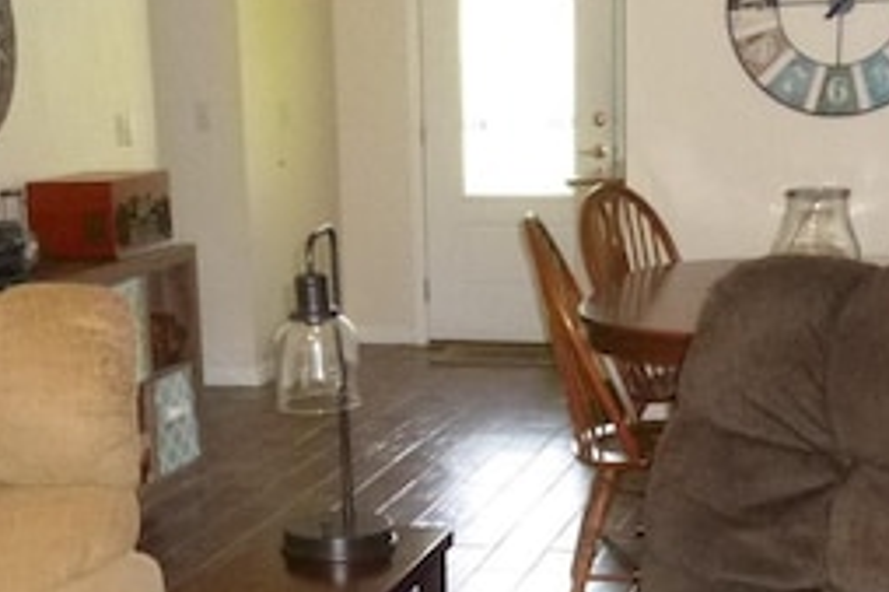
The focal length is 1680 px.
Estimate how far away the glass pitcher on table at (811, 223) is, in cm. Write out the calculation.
Edge pixels: (772, 245), (861, 245)
Real span ≈ 21.8 cm
Span in the image = 861 - 772 = 89 px
Depth = focal length × real span / span in the image = 1680 × 21.8 / 89 = 411.5 cm
